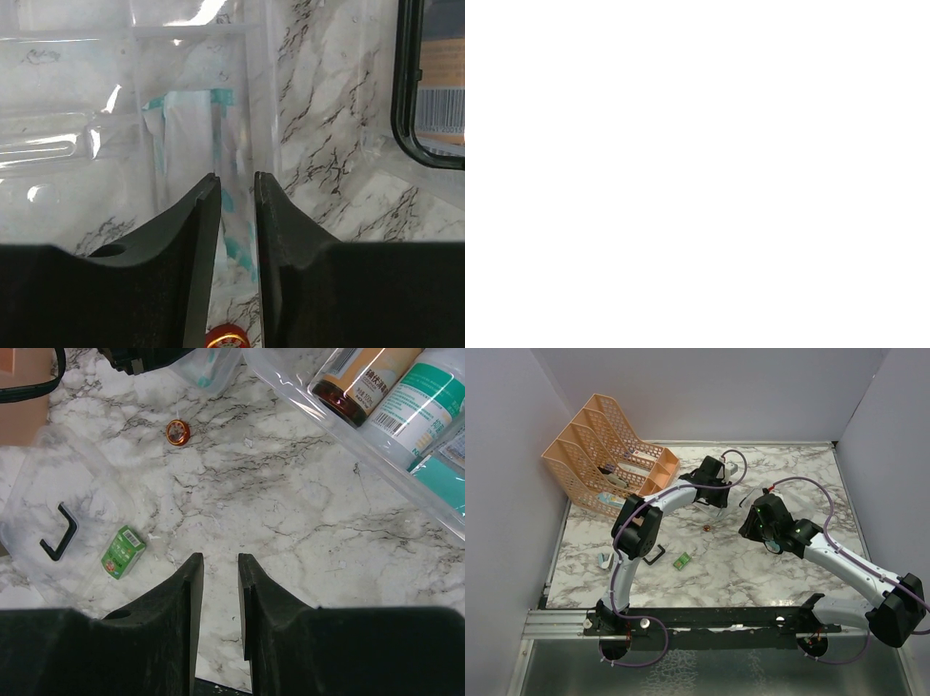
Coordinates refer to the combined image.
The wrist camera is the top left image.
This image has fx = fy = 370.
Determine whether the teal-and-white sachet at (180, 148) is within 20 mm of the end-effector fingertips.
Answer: No
